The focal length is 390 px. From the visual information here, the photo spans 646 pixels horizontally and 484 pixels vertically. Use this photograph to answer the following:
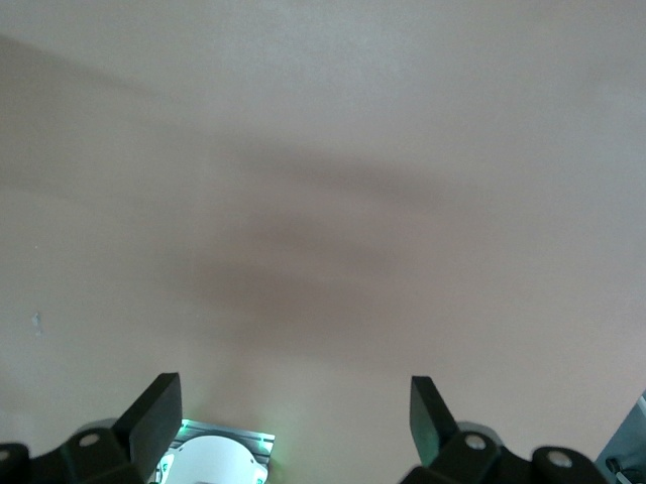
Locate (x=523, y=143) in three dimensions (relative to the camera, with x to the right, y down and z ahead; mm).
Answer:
(252, -127, 494)

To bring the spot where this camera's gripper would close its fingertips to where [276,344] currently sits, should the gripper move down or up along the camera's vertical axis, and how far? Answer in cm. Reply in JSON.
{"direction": "down", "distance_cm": 9.6}

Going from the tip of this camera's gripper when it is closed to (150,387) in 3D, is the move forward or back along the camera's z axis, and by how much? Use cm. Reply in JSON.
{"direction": "back", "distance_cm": 2.9}

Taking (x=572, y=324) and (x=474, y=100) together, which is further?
(x=572, y=324)

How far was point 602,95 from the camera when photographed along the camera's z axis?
473mm

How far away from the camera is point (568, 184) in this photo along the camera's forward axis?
20.20 inches

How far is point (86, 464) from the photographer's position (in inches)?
3.82

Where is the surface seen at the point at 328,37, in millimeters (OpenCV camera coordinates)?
(3, -238, 448)

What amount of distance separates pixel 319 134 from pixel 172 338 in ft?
1.246

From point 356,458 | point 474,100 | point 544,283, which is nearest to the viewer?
point 474,100

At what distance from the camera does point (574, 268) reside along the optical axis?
559 millimetres

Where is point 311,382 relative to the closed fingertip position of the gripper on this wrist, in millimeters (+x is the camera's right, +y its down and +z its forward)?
(-12, 166, 468)

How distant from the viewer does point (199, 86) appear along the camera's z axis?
466mm

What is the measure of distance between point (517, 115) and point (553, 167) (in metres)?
0.088

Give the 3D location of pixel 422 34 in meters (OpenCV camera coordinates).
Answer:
(0.112, -0.241, 0.448)

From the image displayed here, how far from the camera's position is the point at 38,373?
623mm

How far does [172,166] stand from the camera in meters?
0.502

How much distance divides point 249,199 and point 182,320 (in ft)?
0.722

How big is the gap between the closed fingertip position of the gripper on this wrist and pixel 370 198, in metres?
0.382

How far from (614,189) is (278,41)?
47.3 centimetres

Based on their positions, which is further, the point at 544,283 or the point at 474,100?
the point at 544,283

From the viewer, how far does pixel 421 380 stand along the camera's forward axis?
146mm

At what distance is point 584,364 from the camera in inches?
24.47

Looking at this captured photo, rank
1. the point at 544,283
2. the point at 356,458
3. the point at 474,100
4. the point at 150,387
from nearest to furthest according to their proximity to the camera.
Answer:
the point at 150,387, the point at 474,100, the point at 544,283, the point at 356,458

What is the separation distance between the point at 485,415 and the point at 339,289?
0.350 metres

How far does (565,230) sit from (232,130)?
0.468m

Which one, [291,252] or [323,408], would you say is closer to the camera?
[291,252]
